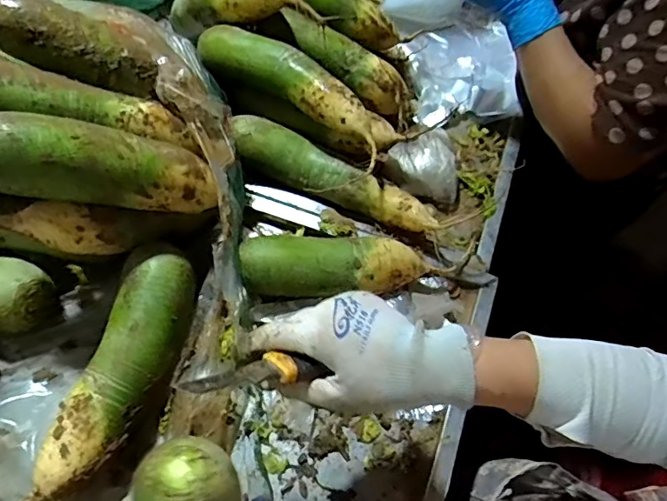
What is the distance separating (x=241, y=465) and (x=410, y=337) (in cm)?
26.2

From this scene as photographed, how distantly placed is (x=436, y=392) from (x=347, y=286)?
0.226 metres

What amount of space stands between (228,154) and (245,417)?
0.291 metres

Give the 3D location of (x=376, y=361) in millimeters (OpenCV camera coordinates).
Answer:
(28, 71, 318)

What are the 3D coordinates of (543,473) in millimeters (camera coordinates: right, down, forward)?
(223, 237, 528)

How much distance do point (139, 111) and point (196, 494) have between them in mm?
405

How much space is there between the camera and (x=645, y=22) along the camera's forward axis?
0.507 m

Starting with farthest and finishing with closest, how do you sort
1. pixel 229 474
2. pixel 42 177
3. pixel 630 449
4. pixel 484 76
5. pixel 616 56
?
pixel 484 76 → pixel 616 56 → pixel 42 177 → pixel 630 449 → pixel 229 474

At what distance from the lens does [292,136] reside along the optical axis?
2.065 ft

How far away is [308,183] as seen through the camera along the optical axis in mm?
620

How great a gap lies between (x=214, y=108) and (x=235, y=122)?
0.172ft

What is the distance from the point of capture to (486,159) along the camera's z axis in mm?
706

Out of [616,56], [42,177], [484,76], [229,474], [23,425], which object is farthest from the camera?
[484,76]

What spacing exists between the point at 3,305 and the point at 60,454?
0.540 ft

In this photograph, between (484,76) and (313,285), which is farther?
(484,76)

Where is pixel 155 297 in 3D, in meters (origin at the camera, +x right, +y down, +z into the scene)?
(-0.176, 0.047, 0.494)

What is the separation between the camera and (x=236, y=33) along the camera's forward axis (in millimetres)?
608

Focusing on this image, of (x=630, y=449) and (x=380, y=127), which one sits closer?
(x=630, y=449)

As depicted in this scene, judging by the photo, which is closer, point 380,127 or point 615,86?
point 615,86

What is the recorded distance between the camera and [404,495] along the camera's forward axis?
1.597 ft

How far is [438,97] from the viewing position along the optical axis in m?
0.730

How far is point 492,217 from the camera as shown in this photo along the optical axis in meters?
0.639

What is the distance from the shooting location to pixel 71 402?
45.4 centimetres
